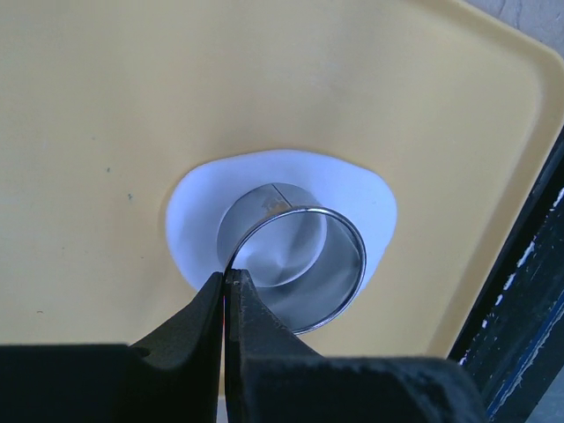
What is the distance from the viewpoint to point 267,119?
0.17 meters

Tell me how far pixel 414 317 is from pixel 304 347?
0.19 metres

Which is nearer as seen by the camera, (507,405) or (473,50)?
(473,50)

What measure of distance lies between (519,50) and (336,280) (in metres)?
0.16

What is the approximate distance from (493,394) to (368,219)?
8.40 inches

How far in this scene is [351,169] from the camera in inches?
7.61

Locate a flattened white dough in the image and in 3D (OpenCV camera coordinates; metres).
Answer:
[194,207], at (-0.040, -0.002, 0.169)

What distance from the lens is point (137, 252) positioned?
168 millimetres

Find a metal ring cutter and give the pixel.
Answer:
(313, 284)

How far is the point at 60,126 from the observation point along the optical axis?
0.14m

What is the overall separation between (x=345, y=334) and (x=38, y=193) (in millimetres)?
184

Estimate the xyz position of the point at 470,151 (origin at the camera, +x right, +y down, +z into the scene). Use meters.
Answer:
(0.105, -0.034, 0.221)

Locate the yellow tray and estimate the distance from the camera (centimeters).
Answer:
[4,132], 13.4 centimeters

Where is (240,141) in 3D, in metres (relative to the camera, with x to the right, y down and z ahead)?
(-0.019, -0.031, 0.169)

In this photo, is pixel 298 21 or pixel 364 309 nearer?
pixel 298 21

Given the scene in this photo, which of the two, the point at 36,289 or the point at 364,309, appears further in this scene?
the point at 364,309

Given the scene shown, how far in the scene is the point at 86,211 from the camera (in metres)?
0.15

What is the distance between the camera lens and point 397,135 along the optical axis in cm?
20.0

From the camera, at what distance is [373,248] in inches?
8.52

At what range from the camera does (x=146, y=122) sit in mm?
152
